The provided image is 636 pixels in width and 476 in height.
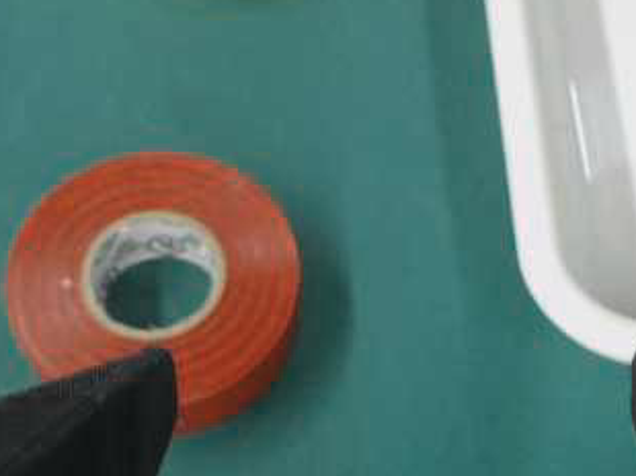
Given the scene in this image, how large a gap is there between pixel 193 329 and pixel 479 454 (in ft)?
0.252

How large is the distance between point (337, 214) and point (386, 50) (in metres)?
0.058

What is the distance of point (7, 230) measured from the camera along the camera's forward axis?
14.30 inches

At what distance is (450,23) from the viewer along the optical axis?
0.396 metres

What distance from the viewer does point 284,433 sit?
13.02 inches

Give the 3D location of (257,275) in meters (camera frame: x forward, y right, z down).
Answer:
(0.335, -0.015, 0.010)

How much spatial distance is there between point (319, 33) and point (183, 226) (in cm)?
8.5

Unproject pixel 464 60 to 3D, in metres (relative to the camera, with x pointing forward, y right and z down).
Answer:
(0.389, 0.043, -0.051)

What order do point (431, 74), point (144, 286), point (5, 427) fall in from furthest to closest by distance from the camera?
point (431, 74) → point (144, 286) → point (5, 427)

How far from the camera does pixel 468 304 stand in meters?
0.348

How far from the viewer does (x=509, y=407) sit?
33.2 cm

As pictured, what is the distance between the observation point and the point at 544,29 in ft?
1.228

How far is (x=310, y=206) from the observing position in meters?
0.365

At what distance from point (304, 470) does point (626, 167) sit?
4.93 inches

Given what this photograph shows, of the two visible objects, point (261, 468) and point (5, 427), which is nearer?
point (5, 427)

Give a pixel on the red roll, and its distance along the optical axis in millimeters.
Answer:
[152,288], 353 millimeters

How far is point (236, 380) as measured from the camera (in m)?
0.320

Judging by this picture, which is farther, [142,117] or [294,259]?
[142,117]
